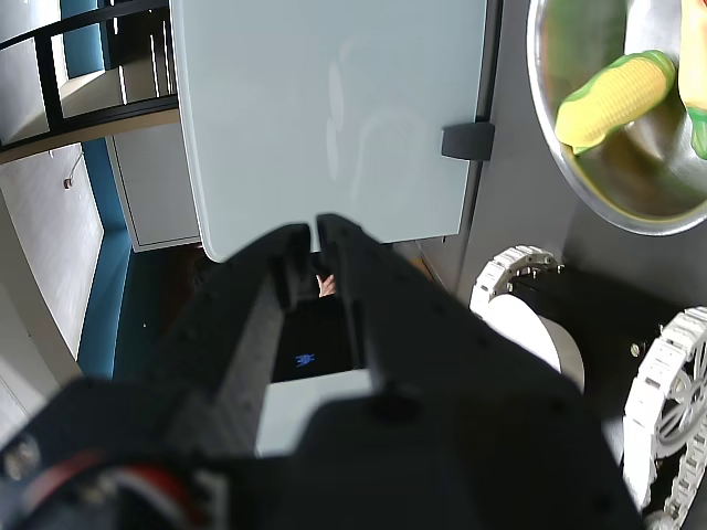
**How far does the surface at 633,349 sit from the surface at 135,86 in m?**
about 3.49 metres

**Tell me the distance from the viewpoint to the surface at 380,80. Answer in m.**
about 0.52 metres

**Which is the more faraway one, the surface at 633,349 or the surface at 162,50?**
the surface at 162,50

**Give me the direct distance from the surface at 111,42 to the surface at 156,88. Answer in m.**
about 0.54 metres

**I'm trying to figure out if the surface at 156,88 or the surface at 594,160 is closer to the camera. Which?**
the surface at 594,160

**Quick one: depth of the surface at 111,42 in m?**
about 2.75 metres

